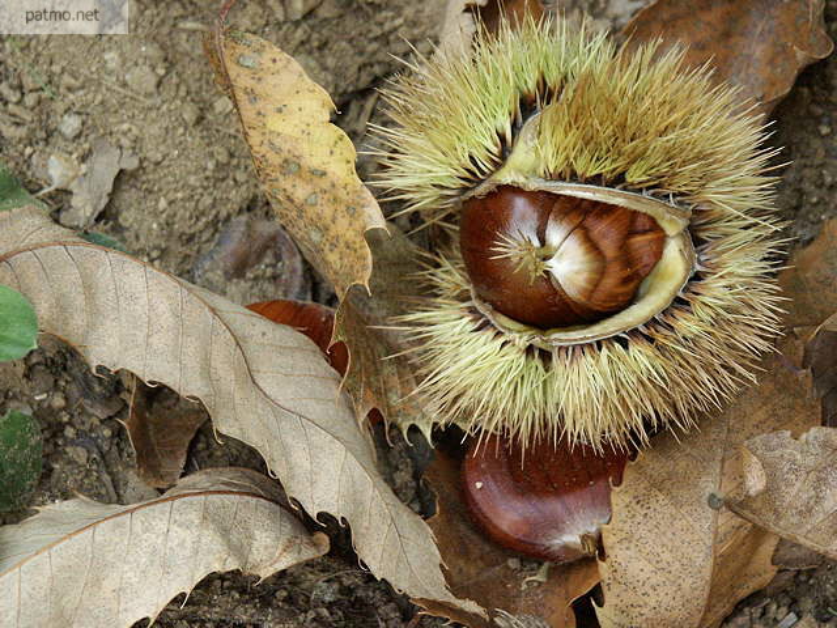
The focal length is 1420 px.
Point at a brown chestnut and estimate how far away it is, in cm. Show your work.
Location: (556, 254)
Edges: (459, 244), (653, 264)
Size in the image = √((653 - 459)² + (264 - 244)²) = 195 px
Physical size ≈ 3.2 cm
Distance from the camera = focal length · physical size / size in the image = 1420 · 3.2 / 195 = 23.3 cm
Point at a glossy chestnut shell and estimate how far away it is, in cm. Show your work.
Location: (540, 495)
Edges: (463, 483), (610, 506)
Size in the image = √((610 - 463)² + (506 - 483)²) = 149 px
Physical size ≈ 2.7 cm
Distance from the camera = focal length · physical size / size in the image = 1420 · 2.7 / 149 = 25.7 cm
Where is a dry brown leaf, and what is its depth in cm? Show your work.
Location: (300, 157)
Edges: (234, 32), (362, 283)
Size in the image = √((362 - 234)² + (283 - 32)²) = 282 px
Physical size ≈ 4.8 cm
Distance from the camera = focal length · physical size / size in the image = 1420 · 4.8 / 282 = 24.2 cm
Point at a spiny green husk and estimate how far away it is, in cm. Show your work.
Location: (589, 147)
Edges: (522, 29), (655, 425)
Size in the image = √((655 - 522)² + (425 - 29)²) = 418 px
Physical size ≈ 7.0 cm
Distance from the camera = focal length · physical size / size in the image = 1420 · 7.0 / 418 = 23.8 cm
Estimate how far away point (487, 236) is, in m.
0.239
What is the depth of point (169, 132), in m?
0.275
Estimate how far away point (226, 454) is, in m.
0.267
